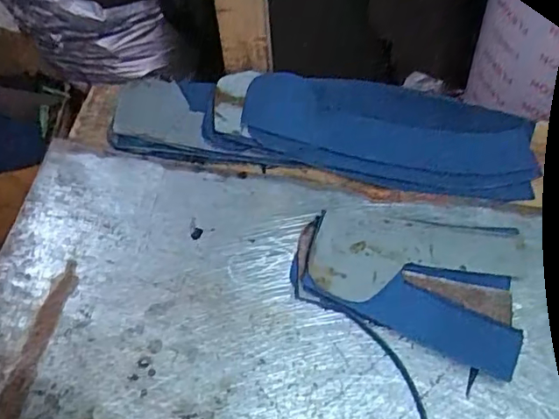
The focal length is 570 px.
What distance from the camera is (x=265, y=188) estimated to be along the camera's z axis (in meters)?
0.42

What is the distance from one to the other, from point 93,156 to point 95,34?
2.594 ft

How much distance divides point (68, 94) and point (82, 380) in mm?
1144

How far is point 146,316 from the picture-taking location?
375 millimetres

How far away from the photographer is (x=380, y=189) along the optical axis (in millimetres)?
415

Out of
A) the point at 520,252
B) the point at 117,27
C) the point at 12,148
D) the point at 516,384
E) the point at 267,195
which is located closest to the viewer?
the point at 516,384

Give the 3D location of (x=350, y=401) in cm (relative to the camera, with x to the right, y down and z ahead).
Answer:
(4.3, 11.5, 34.1)

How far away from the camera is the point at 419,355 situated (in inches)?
13.86

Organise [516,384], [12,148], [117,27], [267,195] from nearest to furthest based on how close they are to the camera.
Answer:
[516,384]
[267,195]
[117,27]
[12,148]

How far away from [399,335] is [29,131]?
1.27 m

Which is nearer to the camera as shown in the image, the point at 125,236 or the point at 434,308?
the point at 434,308

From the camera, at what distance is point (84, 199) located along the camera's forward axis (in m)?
0.42

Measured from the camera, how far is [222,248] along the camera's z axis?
400mm

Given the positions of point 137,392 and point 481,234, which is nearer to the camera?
point 137,392

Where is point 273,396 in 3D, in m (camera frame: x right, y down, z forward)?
(-0.003, 0.114, 0.345)

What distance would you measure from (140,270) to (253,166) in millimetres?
115

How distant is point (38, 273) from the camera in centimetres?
39.6

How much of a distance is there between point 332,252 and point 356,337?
5.6 cm

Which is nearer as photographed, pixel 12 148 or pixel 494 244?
pixel 494 244

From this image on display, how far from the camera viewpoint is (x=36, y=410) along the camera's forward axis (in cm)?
34.5

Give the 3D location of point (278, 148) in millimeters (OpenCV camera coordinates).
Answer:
(-1, -45, 424)

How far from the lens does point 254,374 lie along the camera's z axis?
353mm

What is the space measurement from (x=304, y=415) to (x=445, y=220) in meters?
0.16
